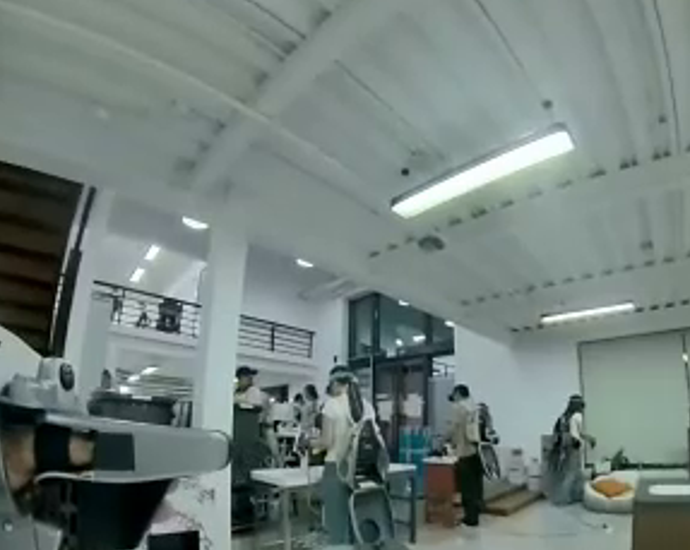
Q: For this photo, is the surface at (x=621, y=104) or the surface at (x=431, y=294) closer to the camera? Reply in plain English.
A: Should be the surface at (x=621, y=104).
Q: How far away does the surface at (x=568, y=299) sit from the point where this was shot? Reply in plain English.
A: 14.2 ft.
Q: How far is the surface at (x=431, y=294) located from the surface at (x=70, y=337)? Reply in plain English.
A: roughly 12.6 ft
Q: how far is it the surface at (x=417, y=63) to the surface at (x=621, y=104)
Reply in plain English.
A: Around 3.9 ft, point to point.
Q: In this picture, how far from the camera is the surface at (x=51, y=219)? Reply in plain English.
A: I'd say 8.3 ft.
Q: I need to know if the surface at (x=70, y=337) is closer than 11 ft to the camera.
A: yes
